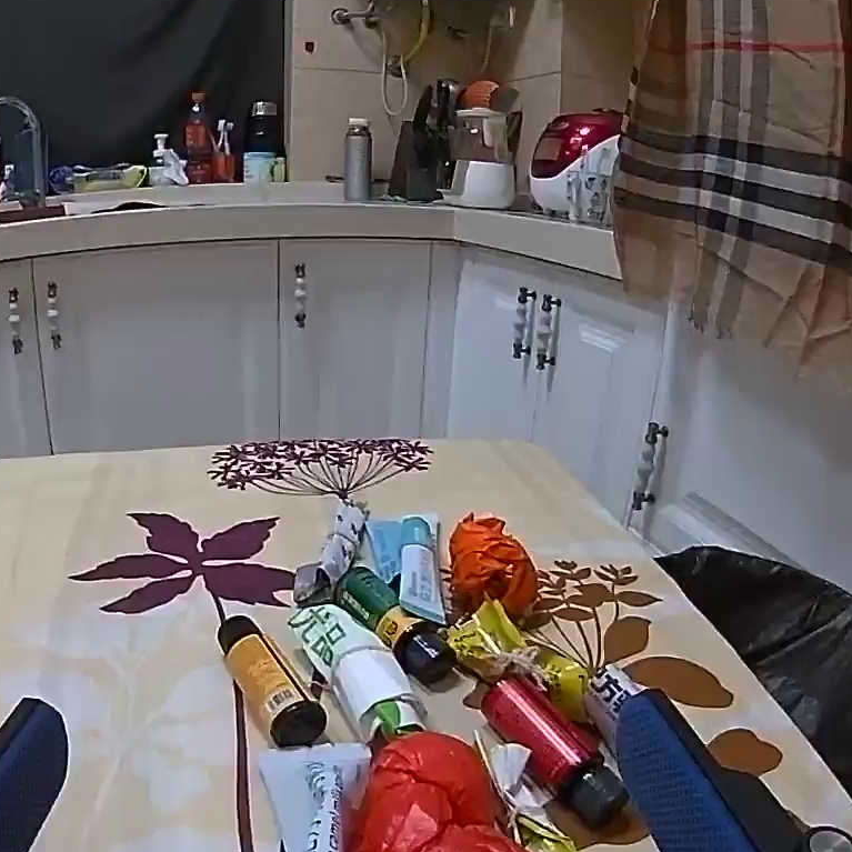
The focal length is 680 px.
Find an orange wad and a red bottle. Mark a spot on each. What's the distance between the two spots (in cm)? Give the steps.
Orange wad: at (492, 560), depth ≈ 33.0 cm
Red bottle: at (548, 732), depth ≈ 24.0 cm
Difference in the image plane ≈ 6.0 cm
Depth difference = 33.0 - 24.0 = 9.0 cm
Straight-line distance = √(difference in the image plane² + depth difference²) = √(6.0² + 9.0²) = 10.8 cm
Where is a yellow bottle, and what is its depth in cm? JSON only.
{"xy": [270, 677], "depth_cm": 26.8}
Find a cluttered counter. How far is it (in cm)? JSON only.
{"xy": [70, 227], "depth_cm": 100.0}
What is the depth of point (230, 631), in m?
0.300
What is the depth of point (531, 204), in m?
1.340
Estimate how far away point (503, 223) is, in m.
1.028
